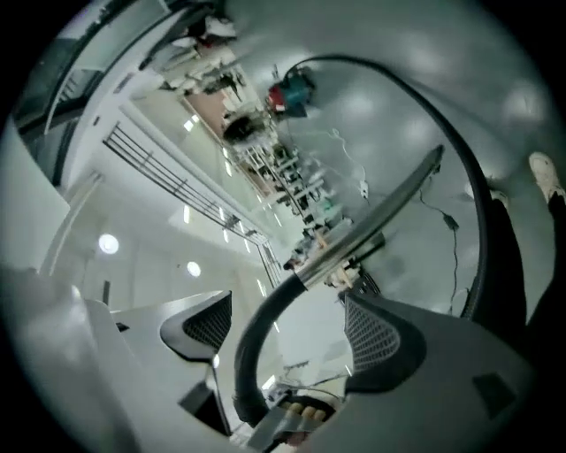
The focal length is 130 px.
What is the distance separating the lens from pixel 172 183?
325.3 centimetres

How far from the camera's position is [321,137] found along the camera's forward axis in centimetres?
161.9

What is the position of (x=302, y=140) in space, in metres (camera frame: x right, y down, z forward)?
(0.296, -1.707, 2.269)

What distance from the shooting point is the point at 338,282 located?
12.106 feet

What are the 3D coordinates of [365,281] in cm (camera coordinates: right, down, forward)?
(209.6, 140.4, 315.1)

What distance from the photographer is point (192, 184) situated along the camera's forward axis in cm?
353.2

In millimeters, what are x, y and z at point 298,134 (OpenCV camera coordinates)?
(215, -1837, 2274)

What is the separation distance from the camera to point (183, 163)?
2872mm

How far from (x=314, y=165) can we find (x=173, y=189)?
4255 millimetres

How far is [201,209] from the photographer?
177.25 inches

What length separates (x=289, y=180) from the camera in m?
4.420

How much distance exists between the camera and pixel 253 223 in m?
5.891

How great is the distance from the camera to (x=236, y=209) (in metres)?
4.902
